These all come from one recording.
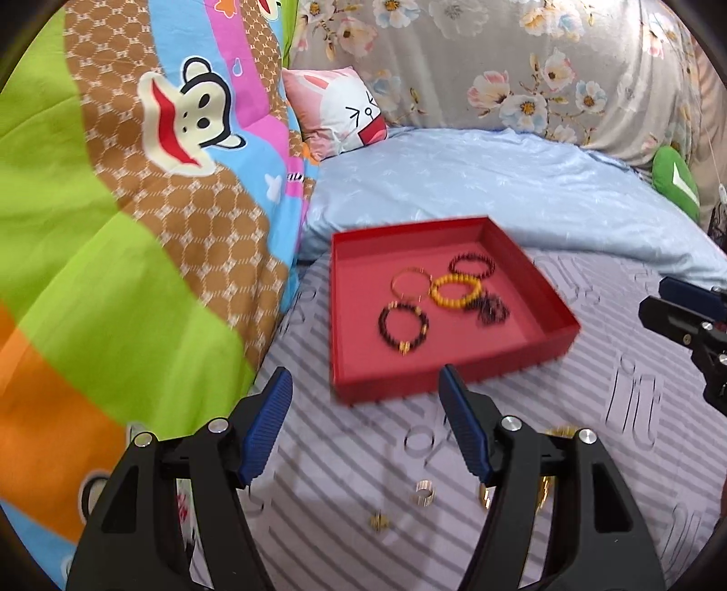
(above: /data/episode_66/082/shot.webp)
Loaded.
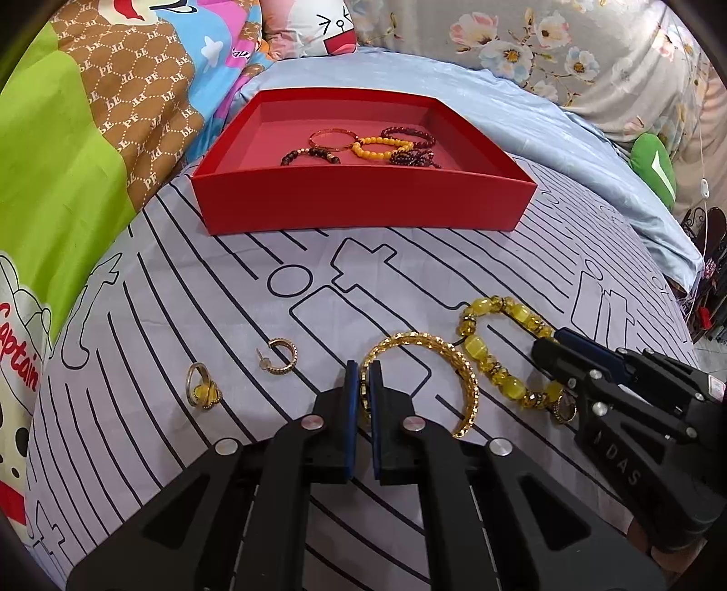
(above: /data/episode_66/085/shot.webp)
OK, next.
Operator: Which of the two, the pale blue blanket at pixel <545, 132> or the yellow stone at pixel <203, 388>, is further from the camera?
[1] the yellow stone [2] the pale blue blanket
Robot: 2
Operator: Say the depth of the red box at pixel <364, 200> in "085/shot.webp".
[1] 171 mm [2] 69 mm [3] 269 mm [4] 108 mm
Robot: 1
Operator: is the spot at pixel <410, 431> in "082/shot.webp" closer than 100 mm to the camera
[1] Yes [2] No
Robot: 2
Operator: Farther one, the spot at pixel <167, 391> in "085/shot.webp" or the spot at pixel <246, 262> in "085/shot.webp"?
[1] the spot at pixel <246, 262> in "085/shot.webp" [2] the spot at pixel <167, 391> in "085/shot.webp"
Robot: 1
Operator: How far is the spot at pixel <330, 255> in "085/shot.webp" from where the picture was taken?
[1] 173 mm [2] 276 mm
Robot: 1
